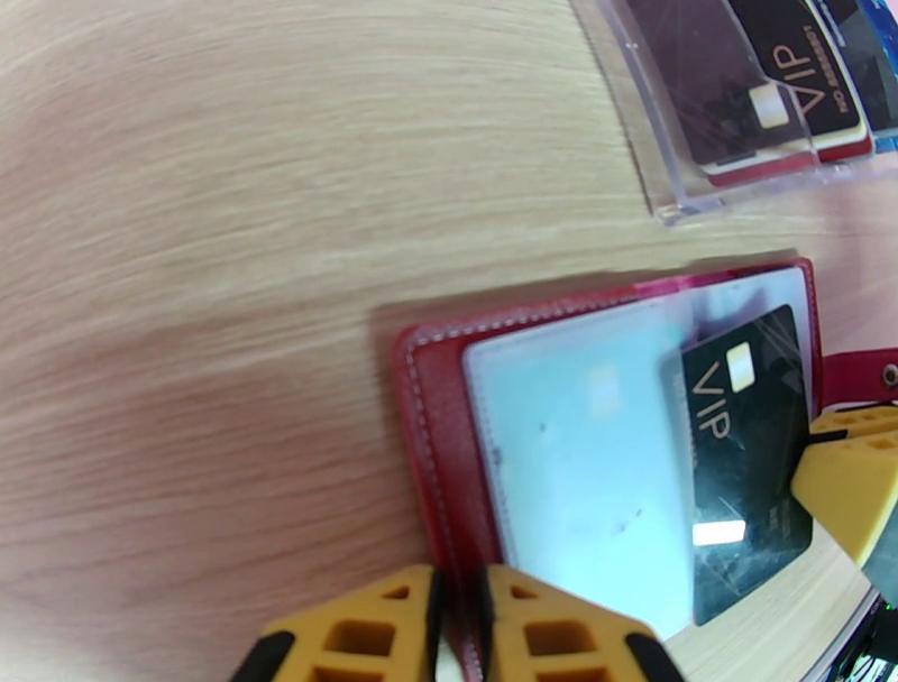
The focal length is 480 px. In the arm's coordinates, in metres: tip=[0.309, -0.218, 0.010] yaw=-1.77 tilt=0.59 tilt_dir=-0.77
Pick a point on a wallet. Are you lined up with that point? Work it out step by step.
Wallet: pixel (503, 455)
Going straight down, the gripper lands at: (463, 579)
Gap right in the picture ≈ 0.007 m
Gap up in the picture ≈ 0.028 m
Picture right, in the arm's axes = (cos(yaw), sin(yaw)) = (cos(-1.77), sin(-1.77)) = (-0.198, -0.980)
Picture up, in the arm's axes = (-sin(yaw), cos(yaw)) = (0.980, -0.198)
Move = gap right × picture right + gap up × picture up = 0.007 × (-0.198, -0.980) + 0.028 × (0.980, -0.198) = (0.026, -0.012) m
New position = tip + move = (0.309, -0.218) + (0.026, -0.012) = (0.335, -0.230) m
Length of the move = √(0.026² + (-0.012)²) = 0.029 m
Lined up (within 0.02 m)? 0.029 ≥ 0.02, so no
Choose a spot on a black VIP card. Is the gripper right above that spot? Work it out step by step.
Black VIP card: pixel (747, 401)
Going straight down, the gripper lands at: (463, 579)
Gap right in the picture ≈ 0.075 m
Gap up in the picture ≈ 0.036 m
Picture right, in the arm's axes = (cos(yaw), sin(yaw)) = (cos(-1.77), sin(-1.77)) = (-0.198, -0.980)
Picture up, in the arm's axes = (-sin(yaw), cos(yaw)) = (0.980, -0.198)
Move = gap right × picture right + gap up × picture up = 0.075 × (-0.198, -0.980) + 0.036 × (0.980, -0.198) = (0.020, -0.081) m
New position = tip + move = (0.309, -0.218) + (0.020, -0.081) = (0.329, -0.299) m
Length of the move = √(0.020² + (-0.081)²) = 0.083 m
Lined up (within 0.02 m)? 0.083 ≥ 0.02, so no
